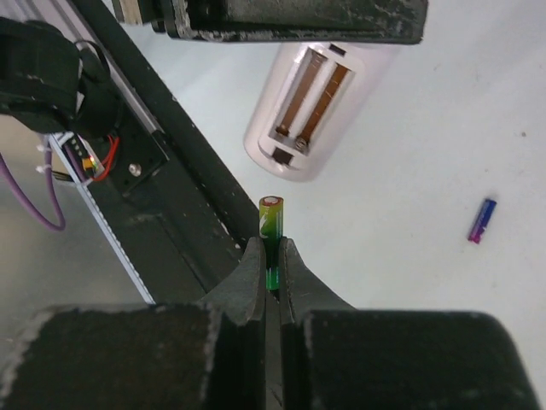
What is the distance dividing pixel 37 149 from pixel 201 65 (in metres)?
0.246

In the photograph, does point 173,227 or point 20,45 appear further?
point 173,227

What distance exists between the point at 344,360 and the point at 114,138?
0.432 m

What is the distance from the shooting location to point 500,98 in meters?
0.319

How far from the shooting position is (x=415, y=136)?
0.334m

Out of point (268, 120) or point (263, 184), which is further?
point (263, 184)

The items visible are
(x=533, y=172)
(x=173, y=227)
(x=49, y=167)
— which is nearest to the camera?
(x=533, y=172)

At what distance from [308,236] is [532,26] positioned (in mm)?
297

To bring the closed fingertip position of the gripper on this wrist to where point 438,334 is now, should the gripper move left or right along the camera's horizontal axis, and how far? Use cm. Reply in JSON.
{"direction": "right", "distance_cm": 1.7}

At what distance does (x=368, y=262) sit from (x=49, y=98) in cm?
33.4

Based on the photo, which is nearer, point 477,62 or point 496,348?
point 496,348

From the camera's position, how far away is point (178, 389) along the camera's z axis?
30mm

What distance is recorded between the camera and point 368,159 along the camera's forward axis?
342mm

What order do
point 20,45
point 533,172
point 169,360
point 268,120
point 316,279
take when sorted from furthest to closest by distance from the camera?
1. point 533,172
2. point 20,45
3. point 268,120
4. point 316,279
5. point 169,360

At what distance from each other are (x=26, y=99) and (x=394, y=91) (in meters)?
0.341

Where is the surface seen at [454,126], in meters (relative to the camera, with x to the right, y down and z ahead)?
(0.175, -0.079, 0.327)

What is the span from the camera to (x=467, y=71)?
328mm

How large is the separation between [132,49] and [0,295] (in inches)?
14.36

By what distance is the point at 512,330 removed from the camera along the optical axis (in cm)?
30.2

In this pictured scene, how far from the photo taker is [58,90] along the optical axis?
29.9 centimetres

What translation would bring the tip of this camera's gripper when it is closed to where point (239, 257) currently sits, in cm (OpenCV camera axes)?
(-4.0, 3.8, 21.4)

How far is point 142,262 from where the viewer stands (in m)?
0.390

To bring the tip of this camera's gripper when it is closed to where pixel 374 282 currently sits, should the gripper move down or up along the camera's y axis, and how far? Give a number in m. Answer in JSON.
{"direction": "down", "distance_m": 0.058}

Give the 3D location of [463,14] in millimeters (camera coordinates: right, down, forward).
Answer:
(188, -194, 333)

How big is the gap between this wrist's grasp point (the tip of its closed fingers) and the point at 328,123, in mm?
60

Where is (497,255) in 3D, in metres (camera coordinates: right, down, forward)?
(0.207, 0.045, 0.309)

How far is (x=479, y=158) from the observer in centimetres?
31.9
